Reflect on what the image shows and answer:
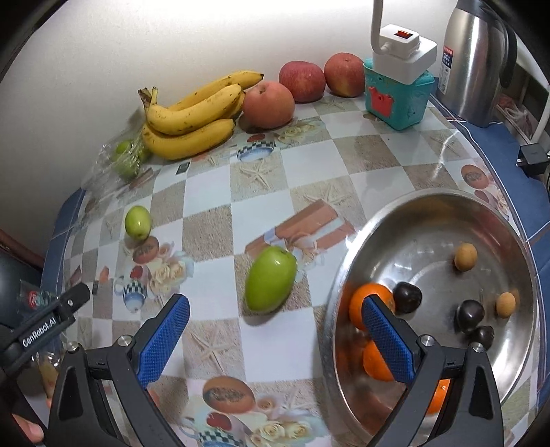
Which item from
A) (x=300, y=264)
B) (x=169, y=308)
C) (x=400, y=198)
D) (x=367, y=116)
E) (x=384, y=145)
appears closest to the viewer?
(x=169, y=308)

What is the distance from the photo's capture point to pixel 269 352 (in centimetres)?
16.2

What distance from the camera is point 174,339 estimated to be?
0.086 meters

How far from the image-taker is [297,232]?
201mm

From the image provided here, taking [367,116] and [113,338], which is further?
[367,116]

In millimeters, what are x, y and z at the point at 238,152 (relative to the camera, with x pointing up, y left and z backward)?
(113, 47, -265)

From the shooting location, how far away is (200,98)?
268mm

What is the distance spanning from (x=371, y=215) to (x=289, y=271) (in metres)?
0.099

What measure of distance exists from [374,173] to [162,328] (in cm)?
23.1

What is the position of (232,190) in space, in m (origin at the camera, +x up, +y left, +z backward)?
(0.054, 0.049, -0.240)

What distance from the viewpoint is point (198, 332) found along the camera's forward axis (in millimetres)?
183

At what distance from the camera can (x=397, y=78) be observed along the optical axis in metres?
0.147

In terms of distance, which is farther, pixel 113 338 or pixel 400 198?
pixel 113 338

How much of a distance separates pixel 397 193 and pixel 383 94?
0.451 feet

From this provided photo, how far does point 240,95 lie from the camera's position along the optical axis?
0.263m

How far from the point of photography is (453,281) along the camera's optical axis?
0.464 ft

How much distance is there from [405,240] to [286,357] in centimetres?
14.8

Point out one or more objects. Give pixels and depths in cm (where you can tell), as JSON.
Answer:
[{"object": "steel thermos", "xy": [476, 58]}, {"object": "teal box", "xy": [395, 95], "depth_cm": 17.9}, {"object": "steel bowl", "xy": [413, 234], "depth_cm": 16.4}, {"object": "white power strip", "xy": [402, 50]}]
